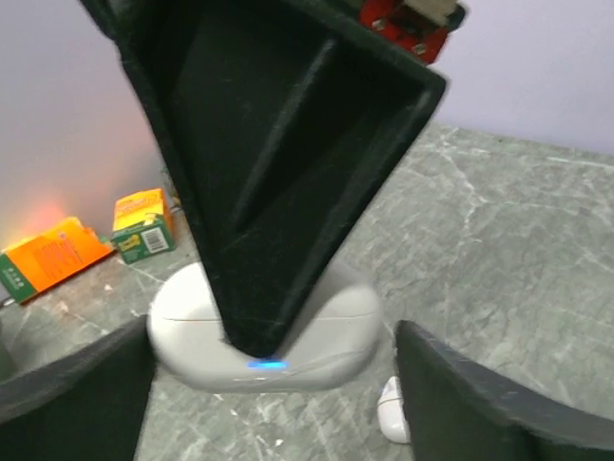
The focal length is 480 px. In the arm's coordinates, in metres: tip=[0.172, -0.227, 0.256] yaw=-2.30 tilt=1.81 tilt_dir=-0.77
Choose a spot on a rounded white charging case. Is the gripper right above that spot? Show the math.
Rounded white charging case: at (332, 341)
Spot straight below the gripper: (278, 328)
Offset right in the picture ≈ 0.018 m
Offset up in the picture ≈ -0.015 m
Picture right, in the arm's axes = (cos(yaw), sin(yaw)) = (cos(-2.30), sin(-2.30)) = (-0.666, -0.746)
Picture up, in the arm's axes = (-sin(yaw), cos(yaw)) = (0.746, -0.666)
Move = offset right · picture right + offset up · picture up = 0.018 · (-0.666, -0.746) + (-0.015) · (0.746, -0.666) = (-0.023, -0.003) m
Target = tip + move = (0.172, -0.227) + (-0.023, -0.003) = (0.149, -0.230) m
Length of the move = √((-0.023)² + (-0.003)²) = 0.023 m
Lined up (within 0.02 m)? 0.023 ≥ 0.02, so no
